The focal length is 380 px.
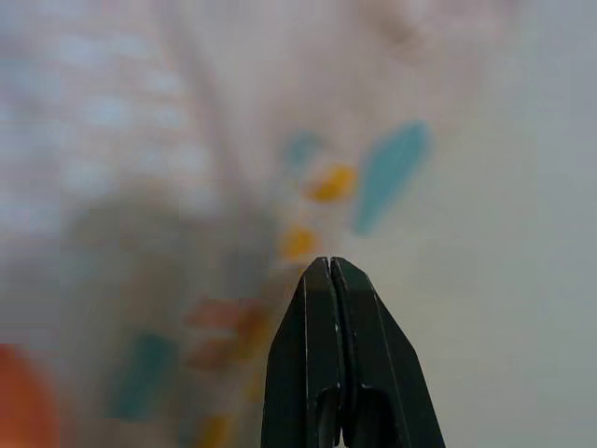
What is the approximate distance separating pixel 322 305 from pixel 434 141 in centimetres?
9.6

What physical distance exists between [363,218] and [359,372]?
72mm

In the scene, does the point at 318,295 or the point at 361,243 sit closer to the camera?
the point at 318,295

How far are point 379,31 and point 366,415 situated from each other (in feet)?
0.50

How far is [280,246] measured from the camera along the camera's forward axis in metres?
0.12

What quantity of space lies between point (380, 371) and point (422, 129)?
0.11m

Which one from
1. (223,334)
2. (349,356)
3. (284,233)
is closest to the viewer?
(349,356)

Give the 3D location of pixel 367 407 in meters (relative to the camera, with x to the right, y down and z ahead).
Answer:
(0.013, 0.033, 0.066)

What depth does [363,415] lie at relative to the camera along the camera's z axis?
0.218 ft

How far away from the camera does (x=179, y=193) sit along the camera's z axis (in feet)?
0.40

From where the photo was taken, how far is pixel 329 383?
0.07 m

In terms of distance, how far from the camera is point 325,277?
87 mm

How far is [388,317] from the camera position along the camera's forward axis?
7.6 centimetres

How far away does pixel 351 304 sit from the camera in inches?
3.06

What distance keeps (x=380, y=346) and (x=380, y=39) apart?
13.7cm

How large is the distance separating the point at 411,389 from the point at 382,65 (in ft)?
0.43

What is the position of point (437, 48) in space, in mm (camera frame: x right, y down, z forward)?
(61, -74, 159)

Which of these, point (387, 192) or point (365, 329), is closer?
point (365, 329)

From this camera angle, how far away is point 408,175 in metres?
0.14

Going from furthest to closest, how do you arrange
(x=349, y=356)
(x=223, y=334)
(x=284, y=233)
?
(x=284, y=233)
(x=223, y=334)
(x=349, y=356)

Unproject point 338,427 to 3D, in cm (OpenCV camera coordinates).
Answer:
(0.8, 3.7, 6.7)

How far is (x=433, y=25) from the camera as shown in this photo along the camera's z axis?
163 mm

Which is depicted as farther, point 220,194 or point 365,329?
point 220,194
